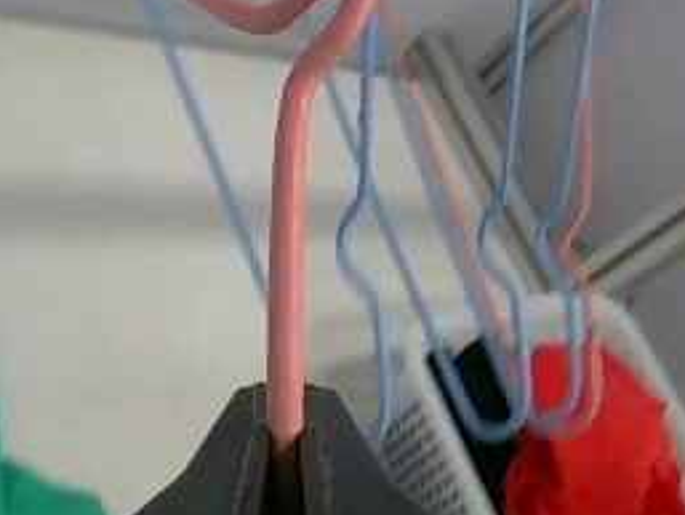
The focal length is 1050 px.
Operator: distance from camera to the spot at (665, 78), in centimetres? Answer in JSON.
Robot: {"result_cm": 101.0}
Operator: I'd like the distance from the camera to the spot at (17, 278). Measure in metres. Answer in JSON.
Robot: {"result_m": 0.658}
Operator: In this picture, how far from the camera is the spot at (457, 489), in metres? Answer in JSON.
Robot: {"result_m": 0.654}
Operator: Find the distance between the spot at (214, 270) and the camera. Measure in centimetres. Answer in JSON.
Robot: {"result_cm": 76.1}
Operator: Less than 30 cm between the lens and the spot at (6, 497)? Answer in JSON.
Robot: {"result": false}
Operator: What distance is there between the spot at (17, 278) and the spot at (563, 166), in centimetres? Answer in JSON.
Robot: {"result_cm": 61.2}
